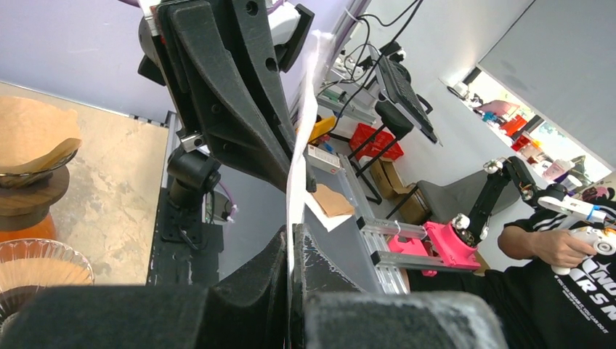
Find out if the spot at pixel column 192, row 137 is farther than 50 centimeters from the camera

No

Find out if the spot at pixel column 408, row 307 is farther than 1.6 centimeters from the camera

Yes

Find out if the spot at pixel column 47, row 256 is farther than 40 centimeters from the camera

No

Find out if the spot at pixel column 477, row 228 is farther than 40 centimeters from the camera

Yes

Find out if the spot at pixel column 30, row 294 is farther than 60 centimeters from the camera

No

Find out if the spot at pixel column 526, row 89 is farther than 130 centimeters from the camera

Yes

